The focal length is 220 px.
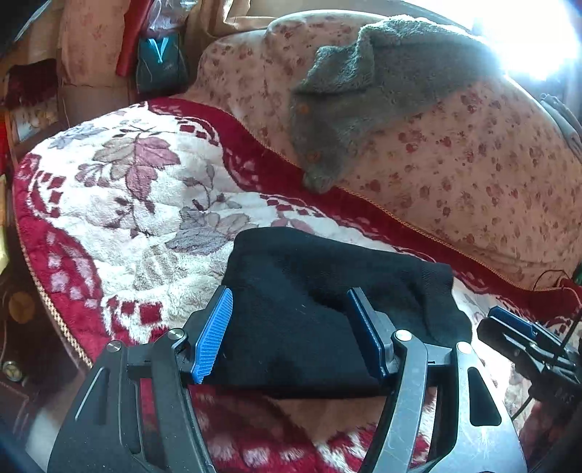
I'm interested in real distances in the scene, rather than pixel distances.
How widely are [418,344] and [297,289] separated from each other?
0.120m

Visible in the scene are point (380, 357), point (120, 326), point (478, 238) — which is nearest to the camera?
point (380, 357)

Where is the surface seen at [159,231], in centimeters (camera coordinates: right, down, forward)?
(-18.5, -0.9, 28.3)

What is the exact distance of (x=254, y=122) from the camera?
49.5 cm

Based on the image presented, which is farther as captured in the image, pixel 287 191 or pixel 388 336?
pixel 287 191

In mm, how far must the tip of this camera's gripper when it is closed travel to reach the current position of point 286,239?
78

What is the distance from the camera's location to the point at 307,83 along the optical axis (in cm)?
40.8

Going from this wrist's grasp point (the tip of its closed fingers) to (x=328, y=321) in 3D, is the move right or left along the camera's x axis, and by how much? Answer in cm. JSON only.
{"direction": "right", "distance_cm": 3.1}

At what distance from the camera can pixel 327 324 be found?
0.521 feet

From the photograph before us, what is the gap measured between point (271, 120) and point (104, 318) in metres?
0.508

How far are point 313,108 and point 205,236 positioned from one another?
14.39 inches

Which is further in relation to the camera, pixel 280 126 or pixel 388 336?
pixel 280 126

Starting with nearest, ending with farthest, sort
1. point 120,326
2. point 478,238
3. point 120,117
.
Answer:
point 120,326 < point 120,117 < point 478,238

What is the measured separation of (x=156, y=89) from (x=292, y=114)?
0.656 meters

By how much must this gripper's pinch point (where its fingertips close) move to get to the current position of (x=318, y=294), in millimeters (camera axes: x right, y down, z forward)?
(25, 12, 50)

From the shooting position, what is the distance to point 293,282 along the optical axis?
0.182 meters

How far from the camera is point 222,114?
1.475 feet

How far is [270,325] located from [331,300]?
59 mm

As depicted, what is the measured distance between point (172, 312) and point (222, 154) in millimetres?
314

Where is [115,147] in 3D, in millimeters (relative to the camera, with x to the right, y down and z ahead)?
(-285, -150, 264)

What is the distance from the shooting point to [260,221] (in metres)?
0.337

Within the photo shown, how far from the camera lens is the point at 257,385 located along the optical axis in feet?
0.353

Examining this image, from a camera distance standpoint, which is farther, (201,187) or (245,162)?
(245,162)

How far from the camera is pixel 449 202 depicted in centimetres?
39.6

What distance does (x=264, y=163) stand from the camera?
1.516ft

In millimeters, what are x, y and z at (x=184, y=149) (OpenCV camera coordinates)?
(-181, -154, 339)

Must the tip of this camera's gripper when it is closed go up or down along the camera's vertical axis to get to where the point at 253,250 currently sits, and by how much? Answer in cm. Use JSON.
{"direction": "up", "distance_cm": 2.4}
